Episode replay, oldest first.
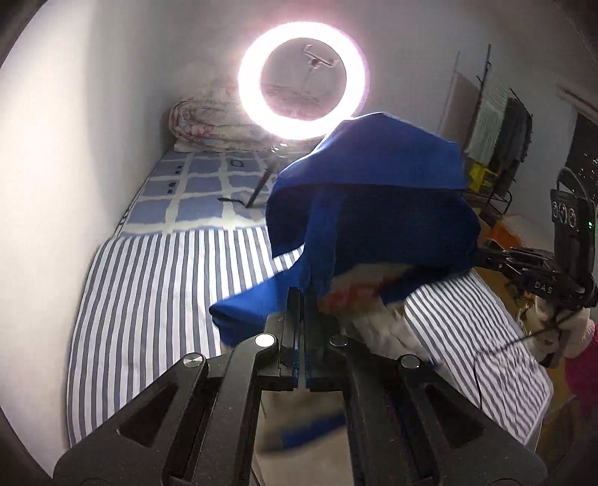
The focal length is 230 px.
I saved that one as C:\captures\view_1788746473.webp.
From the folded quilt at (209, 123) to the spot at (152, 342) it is 923mm.
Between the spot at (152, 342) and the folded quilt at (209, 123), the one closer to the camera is the spot at (152, 342).
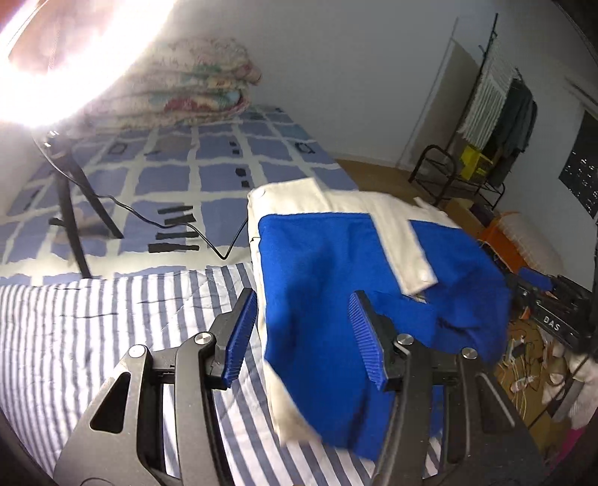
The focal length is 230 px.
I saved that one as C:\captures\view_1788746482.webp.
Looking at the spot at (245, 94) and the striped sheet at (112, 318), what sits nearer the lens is the striped sheet at (112, 318).
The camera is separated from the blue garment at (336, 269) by 196mm.
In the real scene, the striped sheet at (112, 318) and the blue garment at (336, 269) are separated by 270mm, point to point.
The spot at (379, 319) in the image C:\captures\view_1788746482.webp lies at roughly 90mm from the camera.
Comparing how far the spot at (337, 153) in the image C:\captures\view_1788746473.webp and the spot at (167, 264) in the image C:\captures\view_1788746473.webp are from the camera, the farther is the spot at (167, 264) in the image C:\captures\view_1788746473.webp.
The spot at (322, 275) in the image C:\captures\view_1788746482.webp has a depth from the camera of 187mm.
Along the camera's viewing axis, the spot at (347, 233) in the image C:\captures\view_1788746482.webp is 223mm out.
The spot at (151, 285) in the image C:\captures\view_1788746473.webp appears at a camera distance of 354mm.
